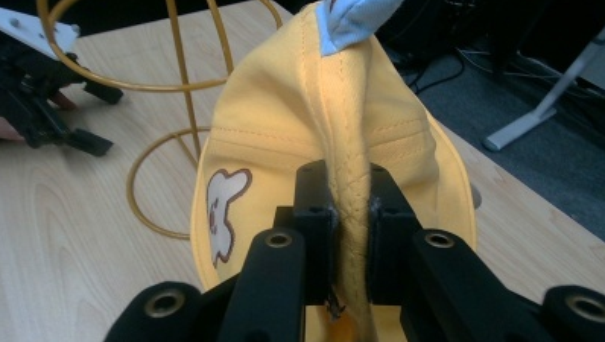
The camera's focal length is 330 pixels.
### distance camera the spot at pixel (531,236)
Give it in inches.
Approx. 14.4 in

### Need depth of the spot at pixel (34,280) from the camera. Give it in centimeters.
Approx. 29.0 cm

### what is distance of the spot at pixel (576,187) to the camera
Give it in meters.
Approx. 1.233 m

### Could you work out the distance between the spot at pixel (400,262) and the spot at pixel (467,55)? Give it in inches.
Approx. 79.8 in

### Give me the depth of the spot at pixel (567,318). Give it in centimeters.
Approx. 5.2 cm

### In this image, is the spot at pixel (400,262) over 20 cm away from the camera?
No

